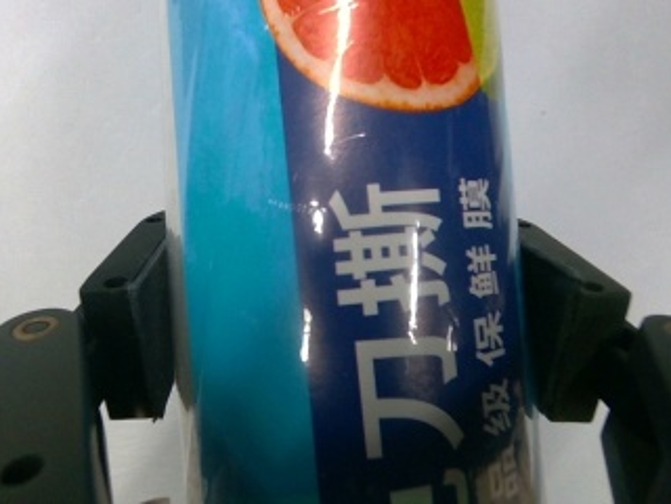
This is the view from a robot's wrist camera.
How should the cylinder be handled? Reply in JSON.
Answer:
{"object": "cylinder", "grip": "from both sides, across its width", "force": "gentle but firm", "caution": "the glossy wrapping may be slippery"}
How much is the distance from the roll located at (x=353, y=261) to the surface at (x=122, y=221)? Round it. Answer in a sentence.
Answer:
They're about 10 centimeters apart.
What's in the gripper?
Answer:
A blue, plastic-wrapped cylinder
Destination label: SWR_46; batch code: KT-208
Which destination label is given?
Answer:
The destination label is SWR_46.
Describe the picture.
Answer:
A close-up shows a shiny blue cylindrical package with pale Chinese lettering and a picture of cut citrus fruit, between two black gripper fingers over a white surface.
